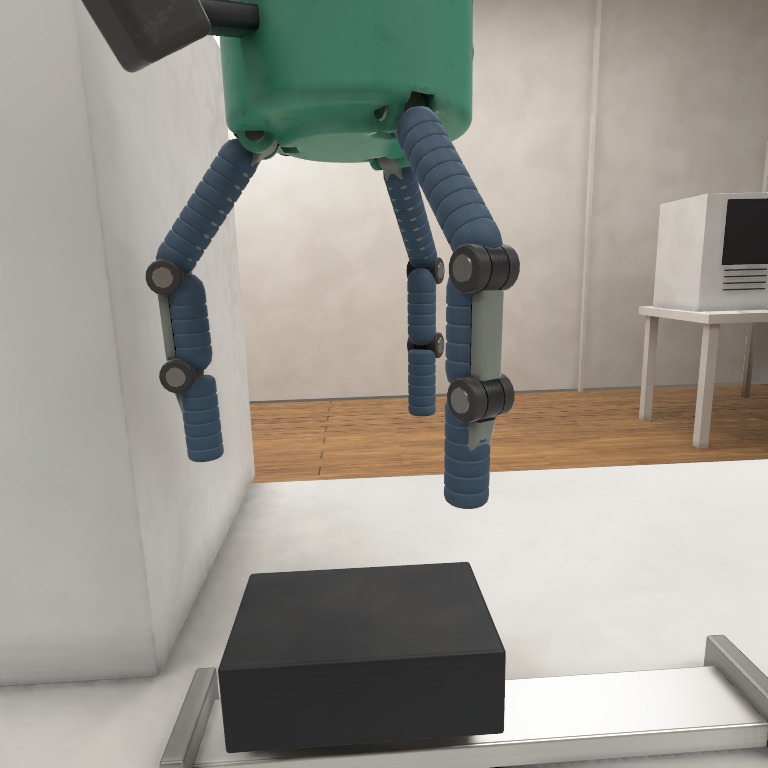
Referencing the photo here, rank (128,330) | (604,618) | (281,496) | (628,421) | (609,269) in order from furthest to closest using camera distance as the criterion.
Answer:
1. (609,269)
2. (628,421)
3. (281,496)
4. (604,618)
5. (128,330)

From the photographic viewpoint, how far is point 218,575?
46.9 cm

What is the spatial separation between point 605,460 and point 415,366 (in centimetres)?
281.9

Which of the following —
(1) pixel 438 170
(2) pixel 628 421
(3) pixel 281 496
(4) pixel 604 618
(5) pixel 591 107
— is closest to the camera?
(1) pixel 438 170

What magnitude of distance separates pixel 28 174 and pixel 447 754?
0.37 m

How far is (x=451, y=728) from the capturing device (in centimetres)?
25.3

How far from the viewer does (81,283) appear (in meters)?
0.30

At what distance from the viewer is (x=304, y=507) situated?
602 mm

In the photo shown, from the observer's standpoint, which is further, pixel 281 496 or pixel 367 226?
pixel 367 226

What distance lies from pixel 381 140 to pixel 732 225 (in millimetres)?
3349

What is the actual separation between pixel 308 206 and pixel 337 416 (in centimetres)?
163.7

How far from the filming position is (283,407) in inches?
164.91

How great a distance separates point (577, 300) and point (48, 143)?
178.45 inches

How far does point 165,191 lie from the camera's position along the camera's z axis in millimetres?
398

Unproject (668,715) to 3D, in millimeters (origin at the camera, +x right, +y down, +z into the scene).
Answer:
(153, 178, 292)

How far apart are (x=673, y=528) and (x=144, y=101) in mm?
578

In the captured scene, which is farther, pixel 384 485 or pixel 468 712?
pixel 384 485

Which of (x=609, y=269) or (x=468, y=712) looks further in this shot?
(x=609, y=269)

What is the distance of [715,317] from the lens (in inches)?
110.90

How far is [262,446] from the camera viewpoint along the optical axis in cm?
324.0

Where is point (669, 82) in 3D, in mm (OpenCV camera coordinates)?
(2176, -2298, 4136)

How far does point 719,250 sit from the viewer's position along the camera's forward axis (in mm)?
2925

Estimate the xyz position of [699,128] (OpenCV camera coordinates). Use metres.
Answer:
(2.452, -1.985, 4.216)
